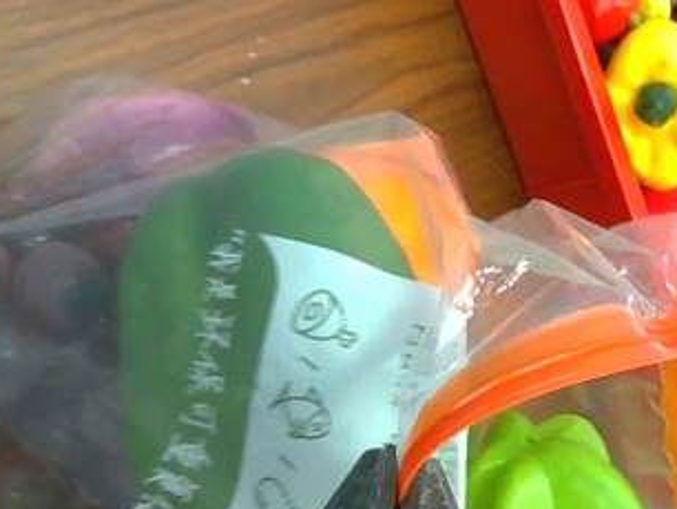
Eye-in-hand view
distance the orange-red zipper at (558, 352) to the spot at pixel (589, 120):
11.2 in.
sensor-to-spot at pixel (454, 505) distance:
4.4 in.
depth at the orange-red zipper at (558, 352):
5.5 in.
